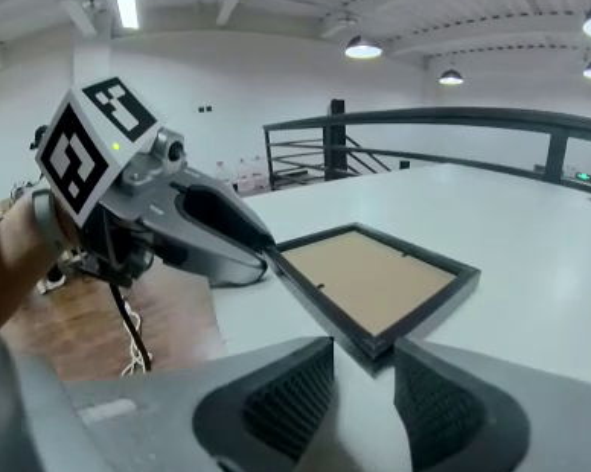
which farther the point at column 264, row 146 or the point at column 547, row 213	point at column 264, row 146
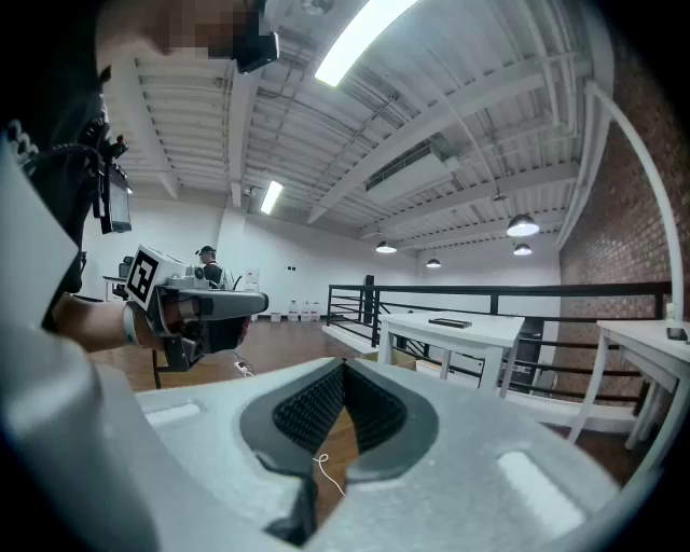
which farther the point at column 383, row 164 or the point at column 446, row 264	point at column 446, row 264
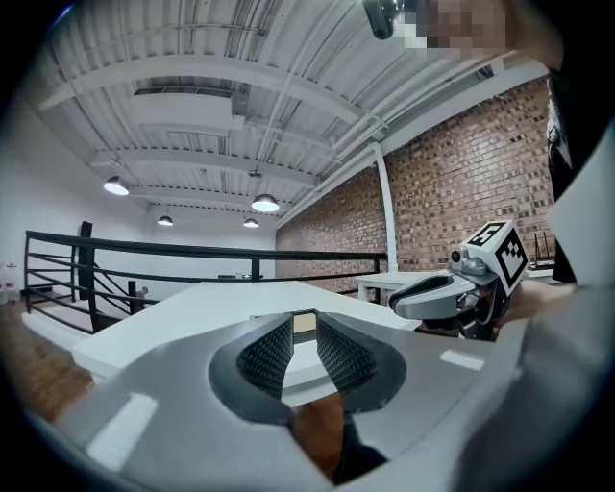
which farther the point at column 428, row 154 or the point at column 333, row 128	point at column 333, row 128
